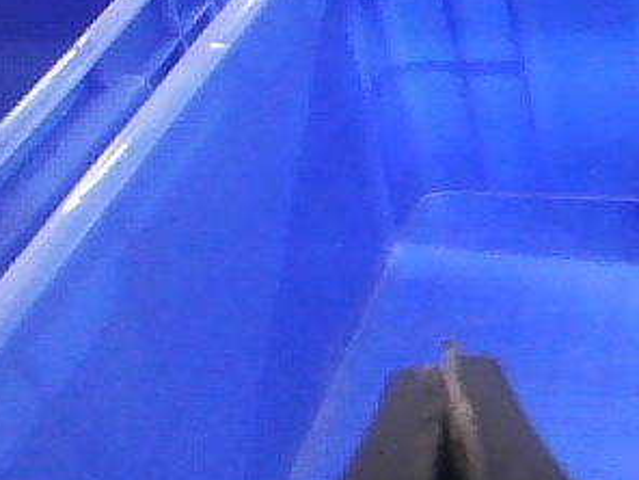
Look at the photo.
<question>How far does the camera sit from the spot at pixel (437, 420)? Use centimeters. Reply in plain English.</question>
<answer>From the viewpoint of this photo, the spot at pixel (437, 420) is 9.9 centimeters away.</answer>
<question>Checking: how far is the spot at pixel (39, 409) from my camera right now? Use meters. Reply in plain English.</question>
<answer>The z-distance from the camera to the spot at pixel (39, 409) is 0.298 meters.</answer>
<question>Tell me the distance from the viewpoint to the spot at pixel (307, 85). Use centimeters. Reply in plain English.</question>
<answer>The spot at pixel (307, 85) lies at roughly 43.1 centimeters from the camera.</answer>
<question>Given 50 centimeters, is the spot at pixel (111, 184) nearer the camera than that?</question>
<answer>Yes.</answer>
